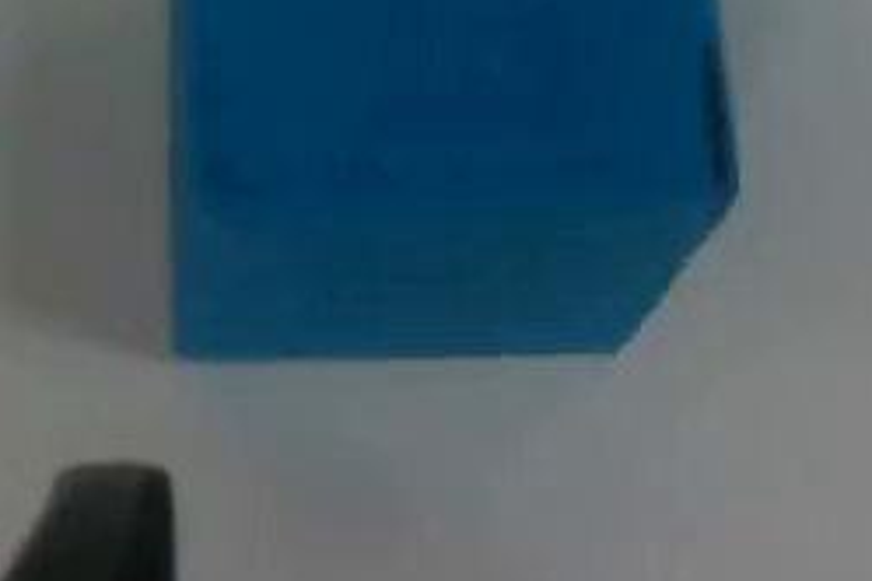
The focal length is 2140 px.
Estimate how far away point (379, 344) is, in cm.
23.1
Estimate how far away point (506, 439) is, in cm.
23.4
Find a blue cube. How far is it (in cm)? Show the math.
Pixel: (457, 131)
Edges: (176, 42), (719, 42)
Apparent span = 719 - 176 = 543 px
Physical span ≈ 5.0 cm
Depth = focal length · physical span / apparent span = 2140 · 5.0 / 543 = 19.7 cm
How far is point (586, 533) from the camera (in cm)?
23.0
